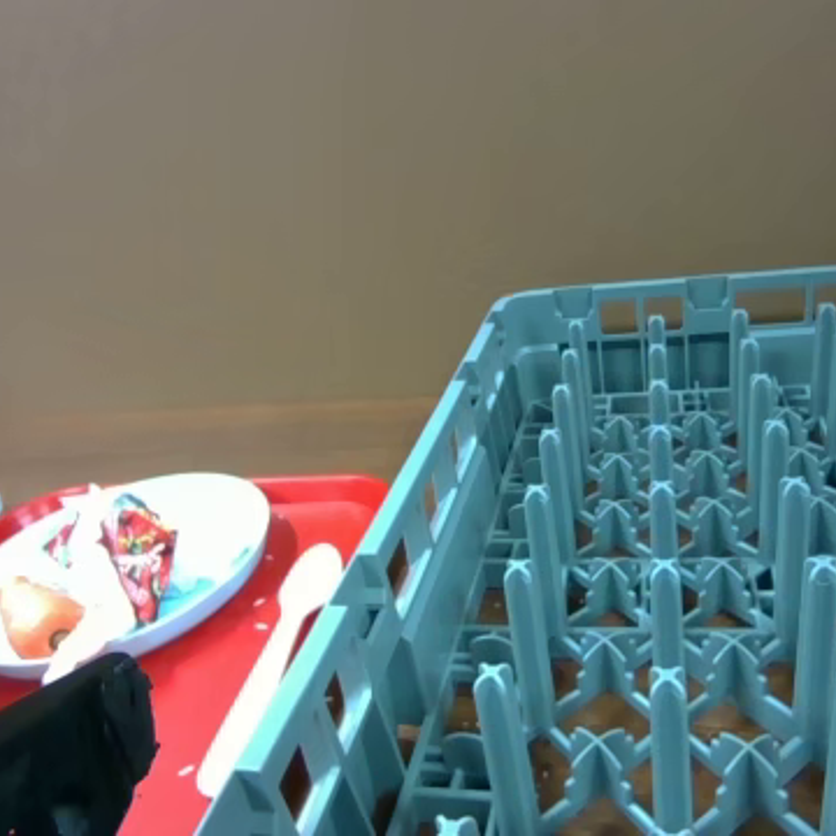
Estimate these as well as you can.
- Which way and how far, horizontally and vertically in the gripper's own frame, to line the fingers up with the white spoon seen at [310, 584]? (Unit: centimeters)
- The alignment correction needed for the white spoon seen at [310, 584] in the gripper frame is 11.1 centimeters to the left and 18.8 centimeters down.
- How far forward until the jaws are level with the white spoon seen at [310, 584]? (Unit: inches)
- Around 10.6 inches to go.
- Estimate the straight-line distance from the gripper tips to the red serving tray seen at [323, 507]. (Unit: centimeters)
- Estimated at 43.1 centimeters.
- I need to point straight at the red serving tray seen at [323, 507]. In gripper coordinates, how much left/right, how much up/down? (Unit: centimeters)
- Shift 12.5 centimeters to the left and 19.6 centimeters down.
